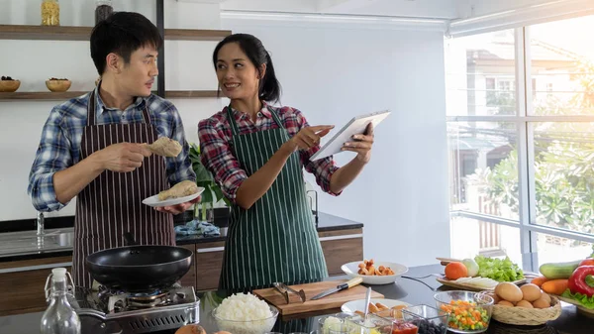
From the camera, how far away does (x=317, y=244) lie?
272cm

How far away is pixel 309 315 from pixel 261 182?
637mm

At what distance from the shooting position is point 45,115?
4234 millimetres

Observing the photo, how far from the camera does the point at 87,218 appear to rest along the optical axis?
8.23 ft

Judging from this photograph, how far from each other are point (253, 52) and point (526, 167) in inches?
136

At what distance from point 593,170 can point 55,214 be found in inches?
153

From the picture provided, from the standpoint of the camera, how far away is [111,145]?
7.55ft

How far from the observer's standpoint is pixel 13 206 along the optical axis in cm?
421

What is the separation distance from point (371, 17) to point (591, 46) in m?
1.73

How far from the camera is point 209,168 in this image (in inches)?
105

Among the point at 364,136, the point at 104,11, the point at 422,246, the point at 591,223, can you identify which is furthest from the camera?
the point at 422,246

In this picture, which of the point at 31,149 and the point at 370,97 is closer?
the point at 31,149

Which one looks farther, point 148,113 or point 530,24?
point 530,24

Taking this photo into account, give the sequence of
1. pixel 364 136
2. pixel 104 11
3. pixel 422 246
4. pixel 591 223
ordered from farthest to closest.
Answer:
pixel 422 246
pixel 591 223
pixel 104 11
pixel 364 136

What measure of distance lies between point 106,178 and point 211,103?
2.17 metres

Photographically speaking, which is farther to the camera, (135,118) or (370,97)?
(370,97)

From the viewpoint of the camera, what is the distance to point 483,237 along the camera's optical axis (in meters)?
5.98

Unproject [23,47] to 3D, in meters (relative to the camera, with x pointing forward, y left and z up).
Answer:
(4.15, 1.76, 0.77)

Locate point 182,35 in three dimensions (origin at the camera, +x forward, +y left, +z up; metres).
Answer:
(4.38, 0.78, 0.89)

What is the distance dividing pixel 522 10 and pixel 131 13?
3.63 metres

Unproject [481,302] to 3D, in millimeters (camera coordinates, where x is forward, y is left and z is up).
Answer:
(1897, -543, -399)

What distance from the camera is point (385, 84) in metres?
5.58

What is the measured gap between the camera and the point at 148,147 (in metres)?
2.30
